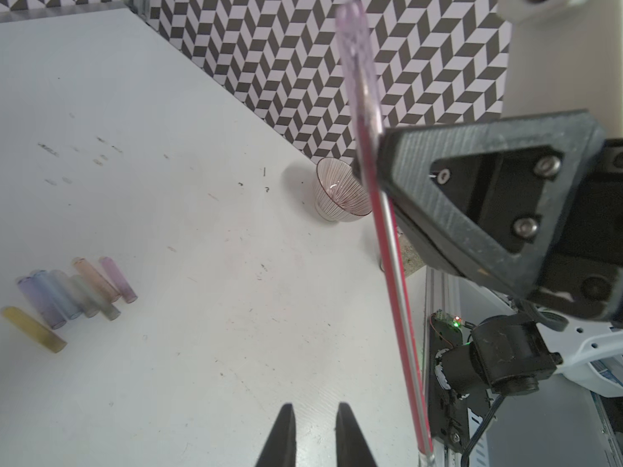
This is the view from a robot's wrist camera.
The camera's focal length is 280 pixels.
the spot at (220, 294) ↔ the spot at (3, 181) distance (centimetres)	22.7
camera-to-spot at (616, 264) distance (centimetres)	9.7
estimated depth of the spot at (522, 210) (centimetres)	10.8
d_depth(the spot at (568, 444), the spot at (220, 294)) (centimetres)	19.8
